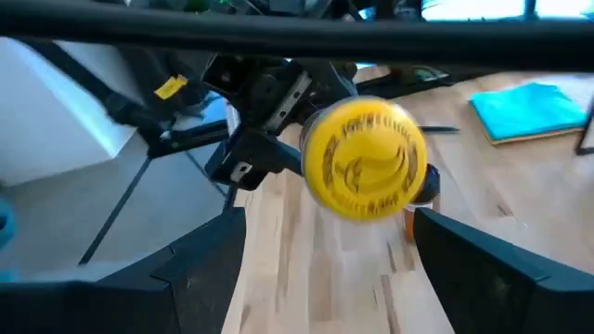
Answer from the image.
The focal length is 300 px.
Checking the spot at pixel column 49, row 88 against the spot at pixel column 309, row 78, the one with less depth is the spot at pixel column 309, row 78.
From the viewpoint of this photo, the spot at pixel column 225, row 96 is 24.3 cm away.
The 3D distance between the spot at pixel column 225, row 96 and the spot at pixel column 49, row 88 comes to 312.7 cm.
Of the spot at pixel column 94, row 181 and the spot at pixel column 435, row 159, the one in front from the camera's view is the spot at pixel column 435, row 159.
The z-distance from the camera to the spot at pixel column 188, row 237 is 7.9 cm.
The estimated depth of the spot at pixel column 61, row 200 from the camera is 249.4 cm.
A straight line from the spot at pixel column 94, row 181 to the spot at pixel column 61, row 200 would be 27.7 cm long.
